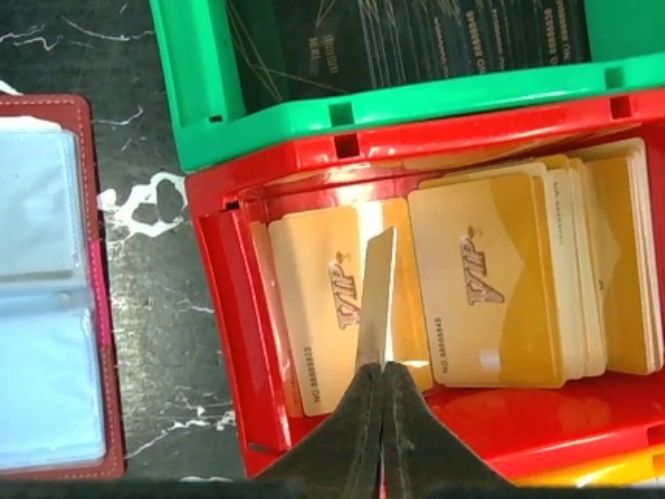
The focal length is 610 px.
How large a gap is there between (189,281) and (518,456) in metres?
0.150

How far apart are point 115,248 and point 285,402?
98mm

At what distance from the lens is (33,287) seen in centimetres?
25.0

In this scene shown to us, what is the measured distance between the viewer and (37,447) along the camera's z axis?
251 mm

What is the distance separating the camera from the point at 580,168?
235 millimetres

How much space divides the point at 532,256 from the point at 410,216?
54 mm

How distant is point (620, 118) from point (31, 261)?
0.223 metres

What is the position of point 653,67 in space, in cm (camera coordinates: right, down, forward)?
(10.4, -5.9, 19.2)

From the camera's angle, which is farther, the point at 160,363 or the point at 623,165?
the point at 160,363

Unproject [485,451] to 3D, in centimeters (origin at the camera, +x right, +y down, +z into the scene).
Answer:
(5.2, 6.8, 19.7)

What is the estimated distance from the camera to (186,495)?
0.109 feet

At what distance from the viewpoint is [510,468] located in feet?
0.629

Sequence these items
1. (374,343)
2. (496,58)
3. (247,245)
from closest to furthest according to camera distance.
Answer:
(374,343)
(247,245)
(496,58)

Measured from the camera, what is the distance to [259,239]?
9.20 inches

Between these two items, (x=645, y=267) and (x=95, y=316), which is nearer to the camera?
(x=645, y=267)

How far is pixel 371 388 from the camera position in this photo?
12.2cm

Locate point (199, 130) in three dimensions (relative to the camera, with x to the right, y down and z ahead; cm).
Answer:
(-4.5, -4.0, 21.8)

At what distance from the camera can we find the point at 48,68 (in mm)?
257

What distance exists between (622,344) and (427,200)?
99mm

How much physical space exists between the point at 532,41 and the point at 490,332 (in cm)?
12.1

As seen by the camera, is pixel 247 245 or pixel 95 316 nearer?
pixel 247 245

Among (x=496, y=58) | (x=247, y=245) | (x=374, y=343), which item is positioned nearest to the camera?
(x=374, y=343)

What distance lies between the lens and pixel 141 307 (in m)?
0.261
